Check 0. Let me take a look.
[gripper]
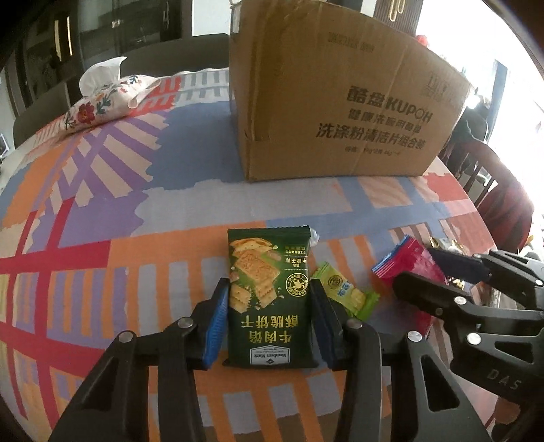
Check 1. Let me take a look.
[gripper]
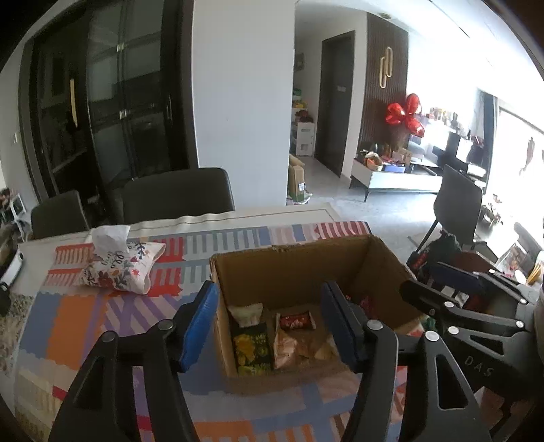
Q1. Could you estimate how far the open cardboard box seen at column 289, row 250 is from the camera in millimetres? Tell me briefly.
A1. It's roughly 262 mm from the lens.

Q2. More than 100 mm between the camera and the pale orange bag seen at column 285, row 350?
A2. Yes.

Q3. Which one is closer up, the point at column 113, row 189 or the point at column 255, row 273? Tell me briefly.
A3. The point at column 255, row 273 is nearer.

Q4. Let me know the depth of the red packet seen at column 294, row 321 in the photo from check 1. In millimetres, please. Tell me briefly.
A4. 307 mm.

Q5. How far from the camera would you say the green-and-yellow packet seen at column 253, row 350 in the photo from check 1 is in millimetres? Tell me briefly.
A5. About 253 mm.

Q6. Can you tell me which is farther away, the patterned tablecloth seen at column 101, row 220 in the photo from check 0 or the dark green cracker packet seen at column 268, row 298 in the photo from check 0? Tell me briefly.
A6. The patterned tablecloth is further.

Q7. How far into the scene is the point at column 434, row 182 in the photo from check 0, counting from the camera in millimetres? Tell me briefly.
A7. 221 mm or so.

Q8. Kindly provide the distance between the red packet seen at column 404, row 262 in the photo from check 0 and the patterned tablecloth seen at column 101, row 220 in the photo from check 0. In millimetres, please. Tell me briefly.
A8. They're about 247 mm apart.

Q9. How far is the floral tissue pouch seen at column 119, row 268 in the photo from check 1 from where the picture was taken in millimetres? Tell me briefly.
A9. Looks like 334 mm.

